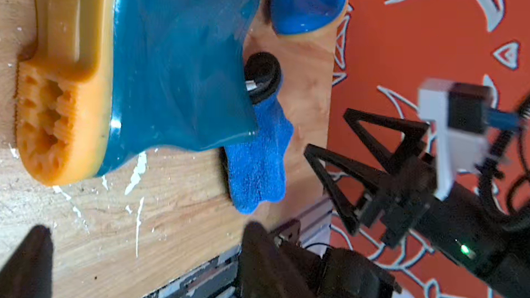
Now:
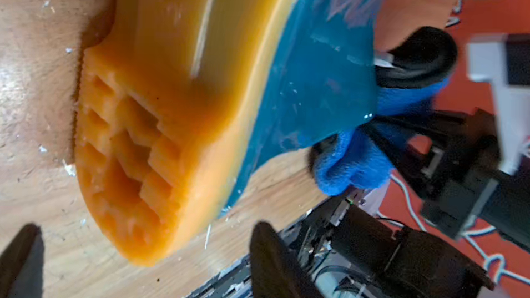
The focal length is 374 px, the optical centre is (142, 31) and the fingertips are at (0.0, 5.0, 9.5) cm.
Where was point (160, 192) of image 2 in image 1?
[62, 123]
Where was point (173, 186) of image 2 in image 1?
[69, 116]
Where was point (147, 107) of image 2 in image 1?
[55, 79]
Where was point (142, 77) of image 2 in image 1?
[51, 65]
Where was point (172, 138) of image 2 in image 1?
[67, 89]
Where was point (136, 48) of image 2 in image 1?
[48, 54]
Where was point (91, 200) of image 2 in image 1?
[28, 161]
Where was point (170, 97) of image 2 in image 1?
[66, 71]
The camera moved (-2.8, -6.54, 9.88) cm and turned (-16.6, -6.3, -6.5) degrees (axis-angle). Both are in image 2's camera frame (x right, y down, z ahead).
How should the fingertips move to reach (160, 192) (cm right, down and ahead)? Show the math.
In image 1: (62, 123)
Lens distortion: small
With the camera's turn undone = (62, 123) rotated by (16.6, 6.3, 6.5) degrees = (102, 5)
Disparity in y = 5 − 192 = -187 px
Pixels from centre = 5 − 31 = -26 px
Depth = (focal length × move down − pixels from centre × move ahead) ÷ disparity = (374 × (-6.54) − (-26) × 9.88) ÷ (-187) = (-2445.96 − (-256.88)) ÷ (-187) = -2189.08 ÷ (-187) = 11.7 cm
Right of the camera ≈ 0.6 cm
Down from the camera ≈ 4.7 cm
Offset = (right, down, depth) − fingertips = (0.6, 4.7, 11.7) − (0.0, 5.0, 9.5) = (0.6, -0.3, 2.2) cm
Would closing now pinch that exact spot? no
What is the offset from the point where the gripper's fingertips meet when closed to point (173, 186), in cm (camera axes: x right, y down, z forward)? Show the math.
In image 1: (69, 116)
Lens distortion: small
With the camera's turn undone = (69, 116) rotated by (16.6, 6.3, 6.5) degrees = (109, 0)
Disparity in y = 0 − 186 = -186 px
Pixels from centre = 0 − 31 = -31 px
Depth = (focal length × move down − pixels from centre × move ahead) ÷ disparity = (374 × (-6.54) − (-31) × 9.88) ÷ (-186) = (-2445.96 − (-306.28)) ÷ (-186) = -2139.68 ÷ (-186) = 11.5 cm
Right of the camera ≈ 1.0 cm
Down from the camera ≈ 4.5 cm
Offset = (right, down, depth) − fingertips = (1.0, 4.5, 11.5) − (0.0, 5.0, 9.5) = (1.0, -0.5, 2.0) cm
Would closing now pinch that exact spot? no
